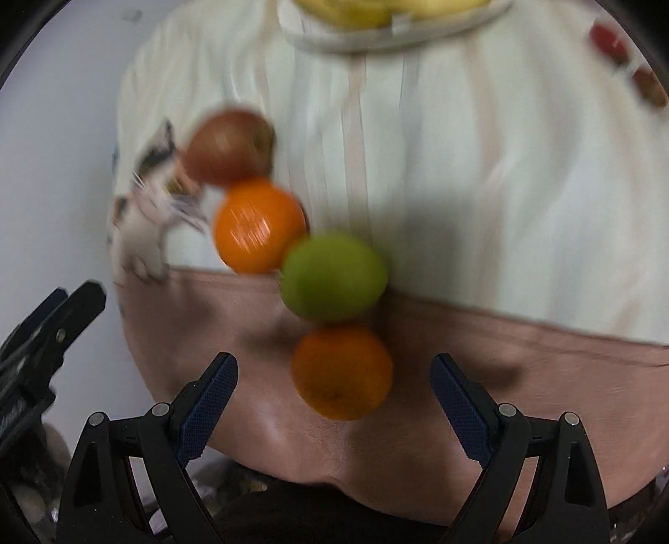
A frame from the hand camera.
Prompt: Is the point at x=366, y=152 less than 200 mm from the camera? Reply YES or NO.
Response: YES

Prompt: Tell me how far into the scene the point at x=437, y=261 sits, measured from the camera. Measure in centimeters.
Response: around 12.3 cm

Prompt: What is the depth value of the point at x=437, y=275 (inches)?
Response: around 4.9 in

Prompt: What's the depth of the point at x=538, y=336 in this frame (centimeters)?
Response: around 9.9 cm

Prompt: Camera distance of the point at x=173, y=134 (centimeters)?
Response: around 18.8 cm

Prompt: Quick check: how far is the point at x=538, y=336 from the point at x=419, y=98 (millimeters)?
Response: around 146 mm

